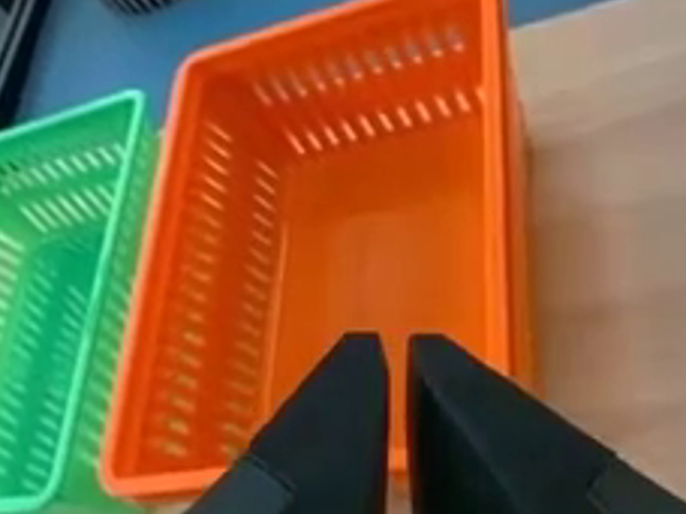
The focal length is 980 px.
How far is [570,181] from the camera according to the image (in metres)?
0.313

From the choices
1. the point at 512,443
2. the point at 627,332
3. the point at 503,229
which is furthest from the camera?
the point at 627,332

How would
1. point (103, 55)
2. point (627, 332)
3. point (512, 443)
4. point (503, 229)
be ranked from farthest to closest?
point (103, 55) → point (627, 332) → point (503, 229) → point (512, 443)

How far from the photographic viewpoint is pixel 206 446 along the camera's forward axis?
0.952ft

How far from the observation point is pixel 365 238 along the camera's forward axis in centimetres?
33.6

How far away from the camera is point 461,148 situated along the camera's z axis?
0.332 metres

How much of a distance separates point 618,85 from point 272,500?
28.1cm

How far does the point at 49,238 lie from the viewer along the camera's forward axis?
16.47 inches

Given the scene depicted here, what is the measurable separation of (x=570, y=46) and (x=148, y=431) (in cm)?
19.3

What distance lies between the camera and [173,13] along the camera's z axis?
0.536 meters

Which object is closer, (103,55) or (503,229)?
(503,229)

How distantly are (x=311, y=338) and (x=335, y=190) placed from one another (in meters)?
0.057

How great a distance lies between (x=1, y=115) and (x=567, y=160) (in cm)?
36.1

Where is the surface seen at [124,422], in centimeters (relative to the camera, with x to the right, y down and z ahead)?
(-6.0, 4.5, 26.7)

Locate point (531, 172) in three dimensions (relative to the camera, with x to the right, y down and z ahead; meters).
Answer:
(0.061, -0.028, 0.321)

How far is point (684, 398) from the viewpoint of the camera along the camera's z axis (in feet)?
0.867

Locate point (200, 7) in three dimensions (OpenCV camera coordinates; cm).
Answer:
(-7.9, -13.7, 52.7)

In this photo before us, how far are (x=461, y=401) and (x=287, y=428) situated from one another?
0.017 metres

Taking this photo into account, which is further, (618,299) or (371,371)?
(618,299)

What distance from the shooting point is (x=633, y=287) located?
28.6 cm

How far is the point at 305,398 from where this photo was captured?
86 mm

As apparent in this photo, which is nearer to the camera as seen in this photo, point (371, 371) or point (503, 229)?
point (371, 371)

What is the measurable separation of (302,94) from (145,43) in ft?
0.746
